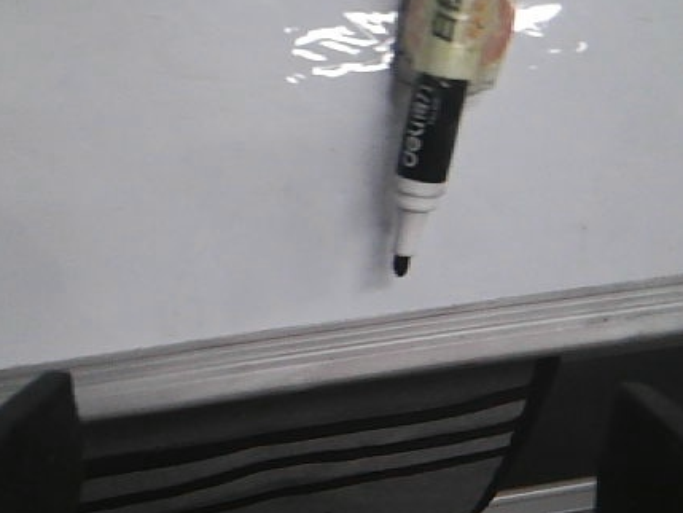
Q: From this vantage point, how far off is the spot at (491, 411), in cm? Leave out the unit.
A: 40.0
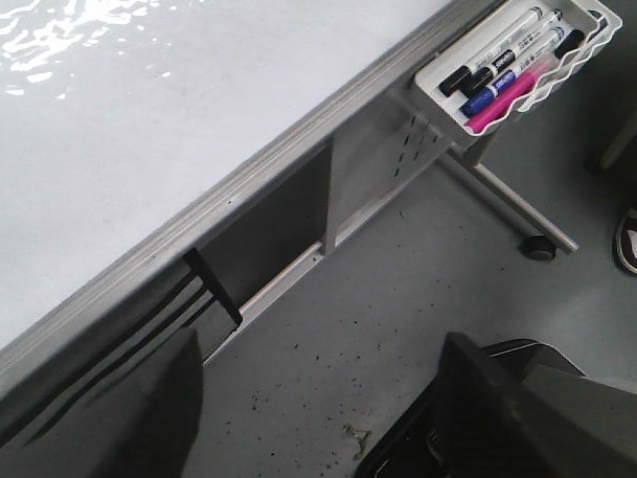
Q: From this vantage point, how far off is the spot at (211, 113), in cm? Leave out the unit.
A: 26.8
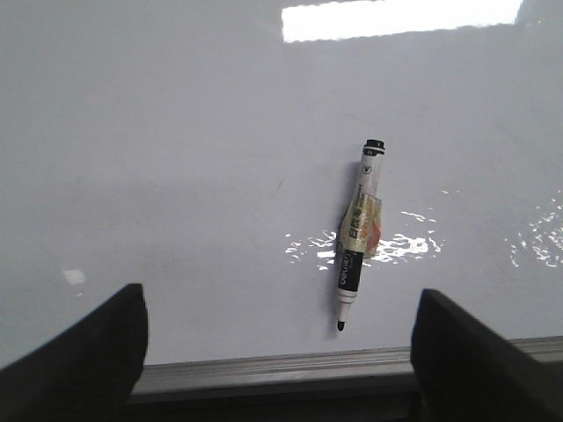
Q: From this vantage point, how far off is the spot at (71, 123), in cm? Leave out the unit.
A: 32.2
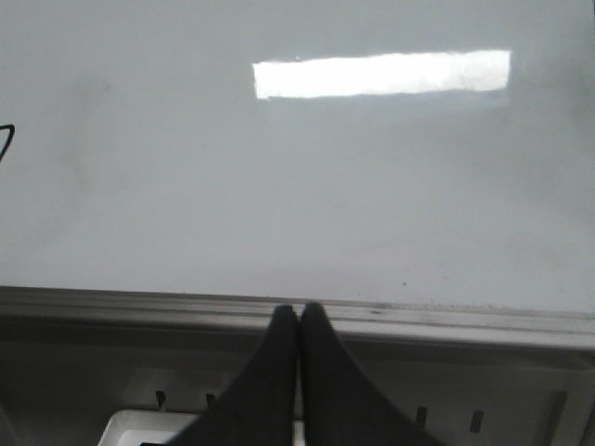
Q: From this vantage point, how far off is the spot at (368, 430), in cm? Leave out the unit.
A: 6.4
